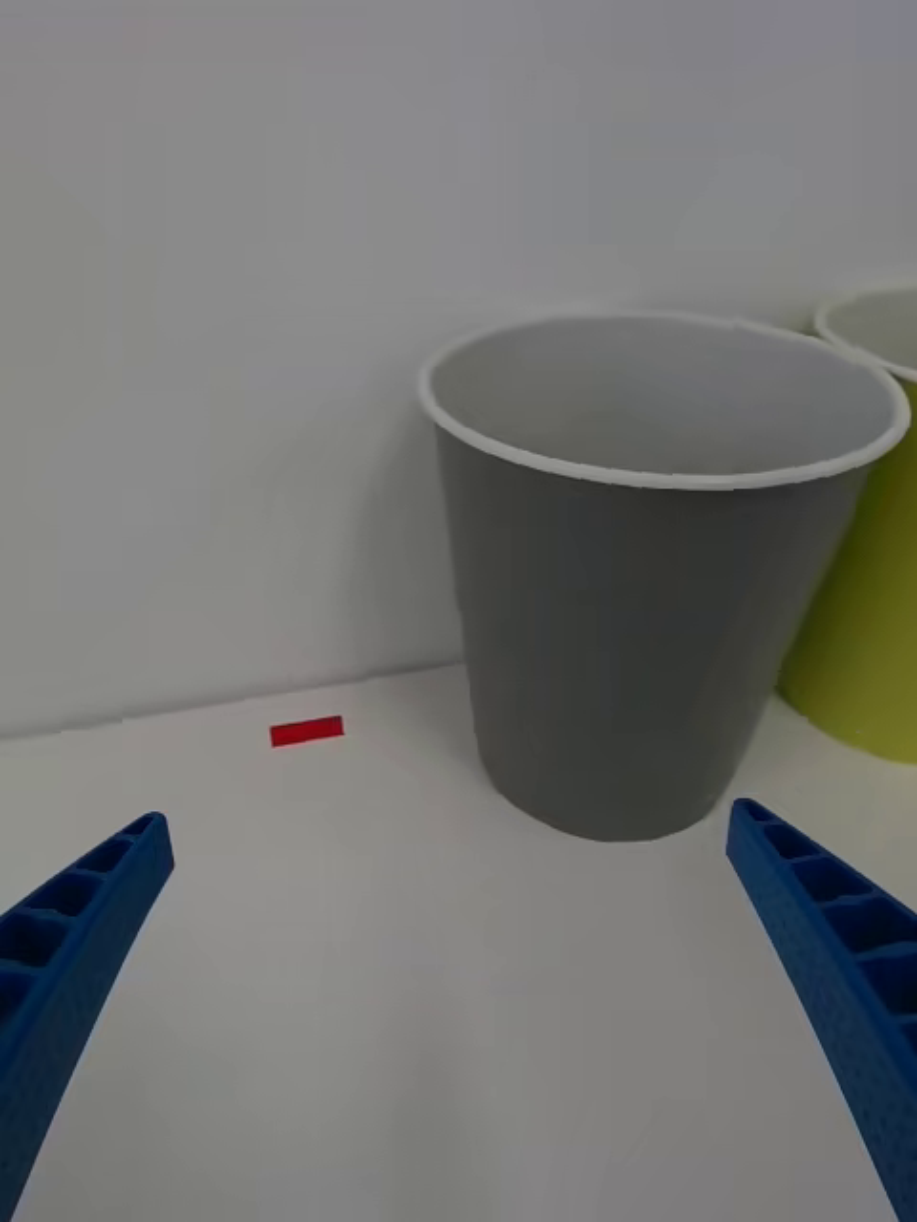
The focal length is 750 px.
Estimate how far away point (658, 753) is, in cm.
36.3
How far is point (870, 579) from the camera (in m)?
0.399
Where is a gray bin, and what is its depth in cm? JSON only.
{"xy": [640, 611], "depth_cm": 30.0}
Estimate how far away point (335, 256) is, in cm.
36.9
